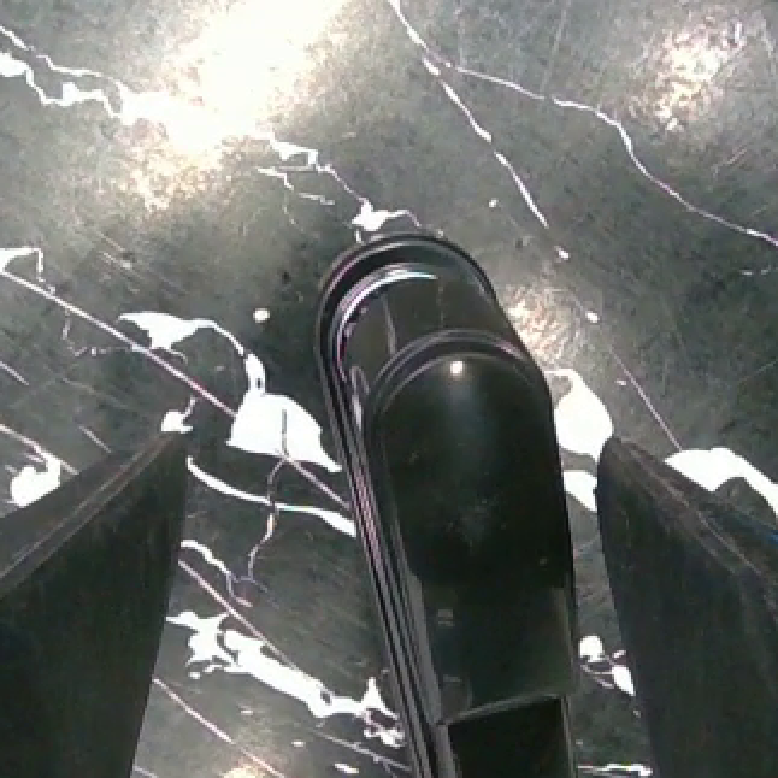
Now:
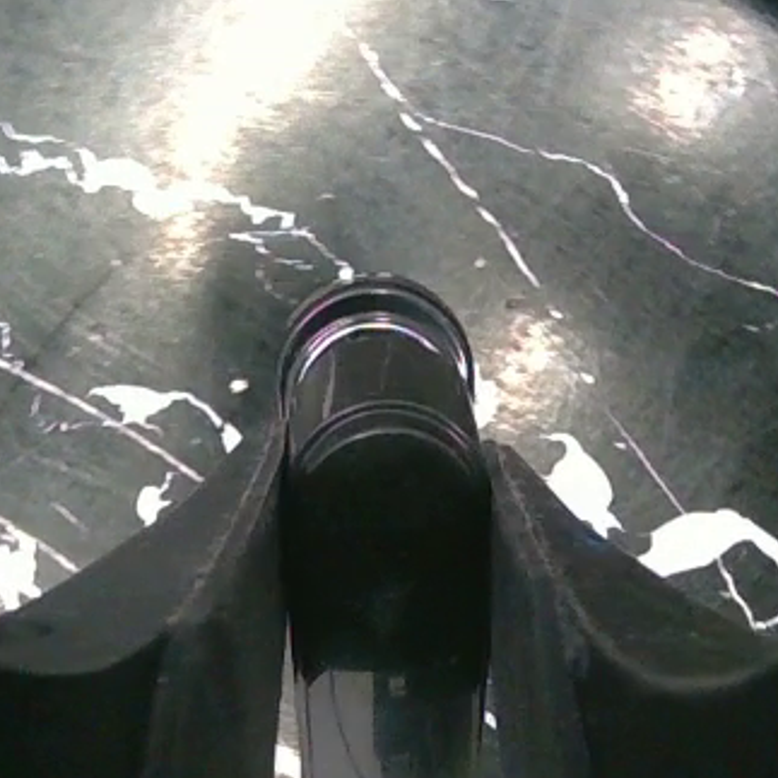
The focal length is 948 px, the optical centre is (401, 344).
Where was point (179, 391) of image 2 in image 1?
[204, 319]
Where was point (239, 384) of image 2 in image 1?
[262, 313]
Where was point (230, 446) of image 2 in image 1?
[254, 374]
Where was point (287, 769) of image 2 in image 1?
[297, 692]
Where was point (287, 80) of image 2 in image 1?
[316, 23]
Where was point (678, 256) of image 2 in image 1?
[679, 202]
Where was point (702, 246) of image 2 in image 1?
[701, 193]
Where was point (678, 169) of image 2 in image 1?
[680, 120]
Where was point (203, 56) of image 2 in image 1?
out of view
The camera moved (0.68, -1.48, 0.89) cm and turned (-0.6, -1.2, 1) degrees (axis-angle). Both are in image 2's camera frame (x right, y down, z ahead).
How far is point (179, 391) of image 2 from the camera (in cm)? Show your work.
Match in image 1: (204, 319)
Lens distortion: small
Corrected for the turn = (204, 319) rotated by (0.6, 1.2, -1) degrees = (224, 312)
Disparity in y = 312 - 391 = -79 px
Pixels from centre = 312 - 344 = -32 px
Depth = (focal length * move down - pixels from centre * move ahead) / disparity = (948 * (-1.48) - (-32) * 0.89) / (-79) = (-1403.04 - (-28.48)) / (-79) = -1374.56 / (-79) = 17.4 cm
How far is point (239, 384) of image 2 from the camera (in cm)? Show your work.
Match in image 1: (262, 313)
Lens distortion: small
Corrected for the turn = (262, 313) rotated by (0.6, 1.2, -1) degrees = (282, 305)
Disparity in y = 305 - 384 = -79 px
Pixels from centre = 305 - 344 = -39 px
Depth = (focal length * move down - pixels from centre * move ahead) / disparity = (948 * (-1.48) - (-39) * 0.89) / (-79) = (-1403.04 - (-34.71)) / (-79) = -1368.33 / (-79) = 17.3 cm
